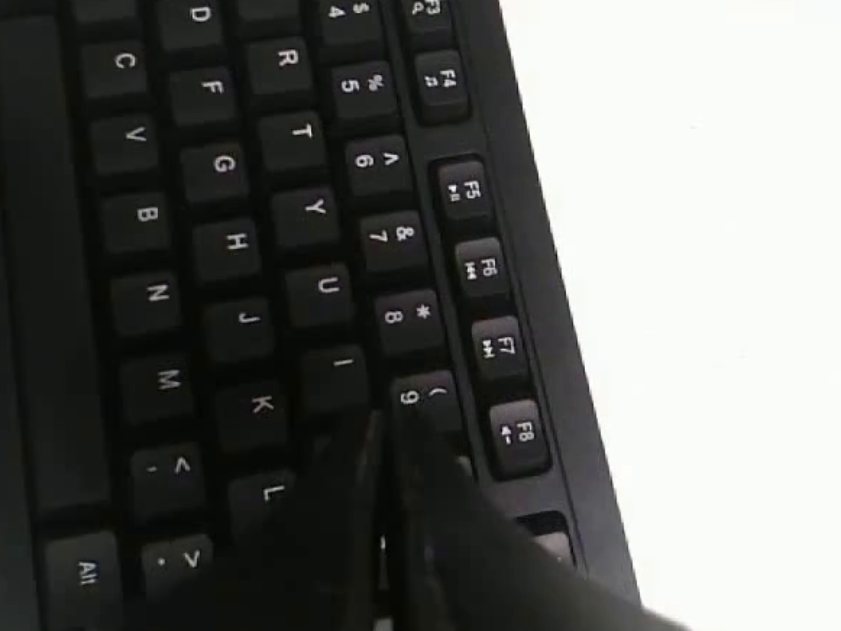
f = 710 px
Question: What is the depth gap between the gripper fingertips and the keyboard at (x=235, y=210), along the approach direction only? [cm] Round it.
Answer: 6 centimeters

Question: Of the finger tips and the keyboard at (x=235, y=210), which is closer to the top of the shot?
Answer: the keyboard at (x=235, y=210)

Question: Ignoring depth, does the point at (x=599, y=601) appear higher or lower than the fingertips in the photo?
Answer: lower

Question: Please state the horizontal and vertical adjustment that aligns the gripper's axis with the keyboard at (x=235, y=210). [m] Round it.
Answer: 0.03 meters left / 0.03 meters up

